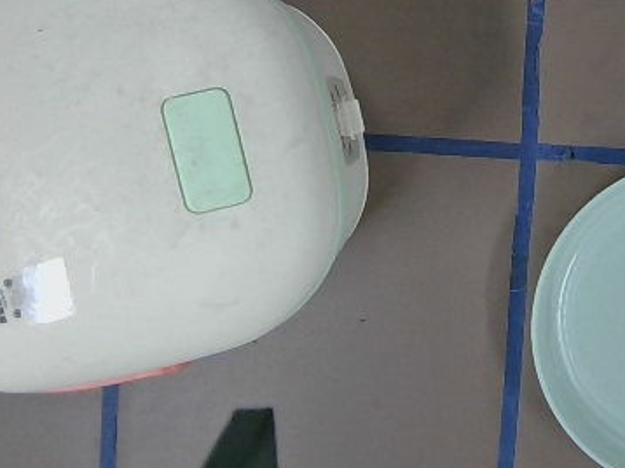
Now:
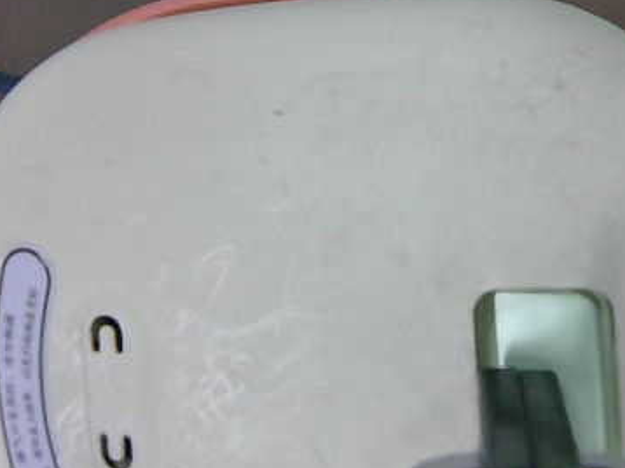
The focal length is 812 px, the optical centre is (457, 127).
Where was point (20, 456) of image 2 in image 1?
out of view
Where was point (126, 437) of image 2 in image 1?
out of view
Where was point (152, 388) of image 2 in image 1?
out of view
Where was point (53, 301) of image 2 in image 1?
out of view
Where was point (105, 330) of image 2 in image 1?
out of view
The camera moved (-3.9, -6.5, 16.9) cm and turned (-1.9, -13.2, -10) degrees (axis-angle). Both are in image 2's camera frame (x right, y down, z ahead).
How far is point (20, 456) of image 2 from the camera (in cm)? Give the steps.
In image 1: out of view, so can't triangulate
Estimated depth ≈ 18.1 cm
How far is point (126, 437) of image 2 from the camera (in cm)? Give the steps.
In image 1: out of view, so can't triangulate
Estimated depth ≈ 17.3 cm
